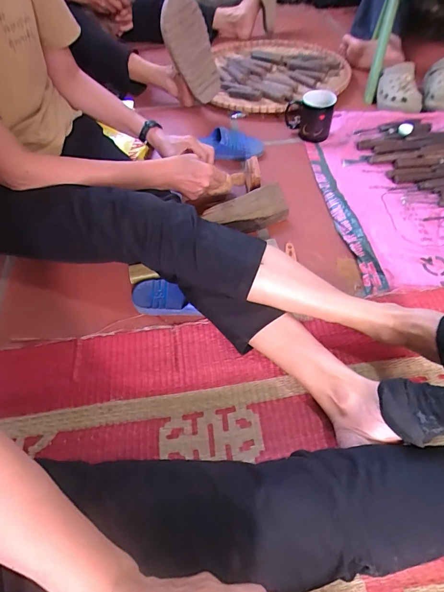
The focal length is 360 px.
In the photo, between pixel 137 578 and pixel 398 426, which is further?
pixel 398 426

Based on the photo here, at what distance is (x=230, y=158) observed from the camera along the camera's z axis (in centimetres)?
86.2

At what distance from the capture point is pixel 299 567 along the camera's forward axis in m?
0.334

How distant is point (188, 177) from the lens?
0.637 metres

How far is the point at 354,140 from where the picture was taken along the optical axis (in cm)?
88.8

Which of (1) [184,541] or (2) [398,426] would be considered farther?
(2) [398,426]

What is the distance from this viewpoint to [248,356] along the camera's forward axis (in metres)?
0.563

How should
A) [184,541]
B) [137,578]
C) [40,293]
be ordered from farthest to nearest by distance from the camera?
1. [40,293]
2. [184,541]
3. [137,578]

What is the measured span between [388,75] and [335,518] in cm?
103.1

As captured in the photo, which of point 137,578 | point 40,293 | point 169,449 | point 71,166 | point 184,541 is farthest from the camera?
point 40,293

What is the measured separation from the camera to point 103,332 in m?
0.599

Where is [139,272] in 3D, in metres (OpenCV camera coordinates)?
(-0.152, -0.043, 0.657)

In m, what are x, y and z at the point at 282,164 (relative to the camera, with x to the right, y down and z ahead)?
(0.145, -0.318, 0.862)

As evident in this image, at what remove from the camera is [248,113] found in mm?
979

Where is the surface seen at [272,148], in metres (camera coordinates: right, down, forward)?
(0.126, -0.370, 0.896)

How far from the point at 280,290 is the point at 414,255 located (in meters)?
0.310

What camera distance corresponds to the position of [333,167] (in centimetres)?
82.0

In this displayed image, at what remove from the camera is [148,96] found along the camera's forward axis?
1027 millimetres

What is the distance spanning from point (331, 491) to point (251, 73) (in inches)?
45.39

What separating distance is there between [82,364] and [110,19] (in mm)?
961

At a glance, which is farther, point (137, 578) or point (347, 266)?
point (347, 266)

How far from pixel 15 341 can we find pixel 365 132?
906 mm

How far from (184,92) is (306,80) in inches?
15.66
